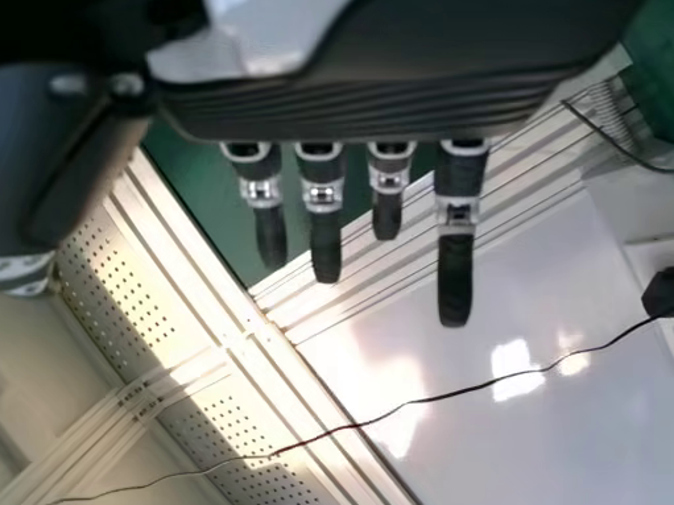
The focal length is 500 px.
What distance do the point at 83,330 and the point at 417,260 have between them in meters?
0.682

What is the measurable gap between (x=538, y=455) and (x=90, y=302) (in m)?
0.834

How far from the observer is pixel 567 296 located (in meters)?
0.594

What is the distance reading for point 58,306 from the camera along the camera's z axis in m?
0.891

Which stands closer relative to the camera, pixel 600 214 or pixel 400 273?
pixel 600 214

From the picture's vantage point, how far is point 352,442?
0.783 metres

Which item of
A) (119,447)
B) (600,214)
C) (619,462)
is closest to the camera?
(600,214)

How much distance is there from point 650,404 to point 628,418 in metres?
0.040

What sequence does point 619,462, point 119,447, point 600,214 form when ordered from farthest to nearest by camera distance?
1. point 119,447
2. point 619,462
3. point 600,214

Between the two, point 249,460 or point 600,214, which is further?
point 249,460

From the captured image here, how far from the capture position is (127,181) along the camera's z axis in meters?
0.746

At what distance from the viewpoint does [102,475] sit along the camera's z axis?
770 millimetres

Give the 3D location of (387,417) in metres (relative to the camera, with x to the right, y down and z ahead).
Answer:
(0.079, 0.260, 0.753)

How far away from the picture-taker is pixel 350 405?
771 mm

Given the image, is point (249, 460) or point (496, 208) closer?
point (496, 208)

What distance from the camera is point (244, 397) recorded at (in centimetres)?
82.3

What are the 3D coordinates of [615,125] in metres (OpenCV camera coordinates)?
(0.294, -0.137, 0.472)

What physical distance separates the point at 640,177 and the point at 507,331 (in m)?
0.274

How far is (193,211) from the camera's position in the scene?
29.03 inches

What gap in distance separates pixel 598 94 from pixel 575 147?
81 mm

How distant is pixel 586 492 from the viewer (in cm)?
68.0

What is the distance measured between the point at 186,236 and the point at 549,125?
1.754 ft

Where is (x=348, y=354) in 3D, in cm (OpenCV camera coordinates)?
(1.8, 15.3, 73.7)
